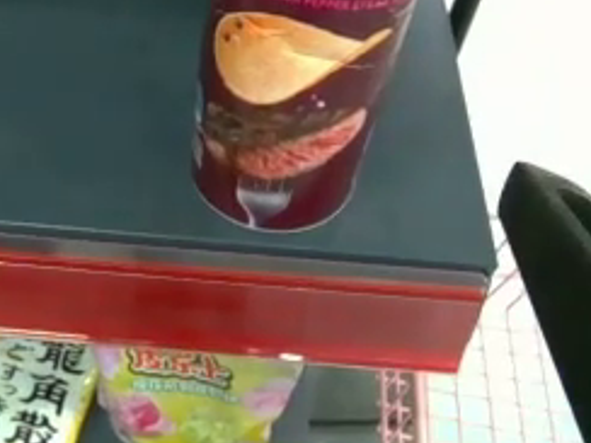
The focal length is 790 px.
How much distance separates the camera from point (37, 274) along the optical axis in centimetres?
29.1

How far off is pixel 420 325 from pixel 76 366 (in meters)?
0.43

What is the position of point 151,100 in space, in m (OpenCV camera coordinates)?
(-0.064, -0.053, 0.342)

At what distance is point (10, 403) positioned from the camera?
0.64 meters

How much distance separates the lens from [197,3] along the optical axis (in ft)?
1.27

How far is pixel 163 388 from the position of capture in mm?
593

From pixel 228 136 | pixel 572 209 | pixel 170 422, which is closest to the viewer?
pixel 572 209

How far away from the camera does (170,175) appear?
0.32 metres

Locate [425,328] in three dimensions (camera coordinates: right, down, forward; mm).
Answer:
(46, 41, 318)

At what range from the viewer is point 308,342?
1.040 ft

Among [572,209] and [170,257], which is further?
[170,257]

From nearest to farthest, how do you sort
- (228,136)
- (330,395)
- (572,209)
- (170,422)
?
1. (572,209)
2. (228,136)
3. (170,422)
4. (330,395)

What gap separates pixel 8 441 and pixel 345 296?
1.415ft

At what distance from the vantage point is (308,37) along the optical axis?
9.17 inches

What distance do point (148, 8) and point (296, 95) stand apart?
0.16 meters

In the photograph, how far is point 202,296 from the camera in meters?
0.30

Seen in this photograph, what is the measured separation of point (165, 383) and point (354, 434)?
67.5cm

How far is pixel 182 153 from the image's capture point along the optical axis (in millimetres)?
325

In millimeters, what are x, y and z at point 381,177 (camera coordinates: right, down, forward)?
(31, -17, 329)

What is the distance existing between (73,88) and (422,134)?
0.15 meters

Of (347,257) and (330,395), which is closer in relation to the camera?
(347,257)

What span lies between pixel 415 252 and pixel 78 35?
182mm

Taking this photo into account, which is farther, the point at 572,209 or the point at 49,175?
the point at 49,175
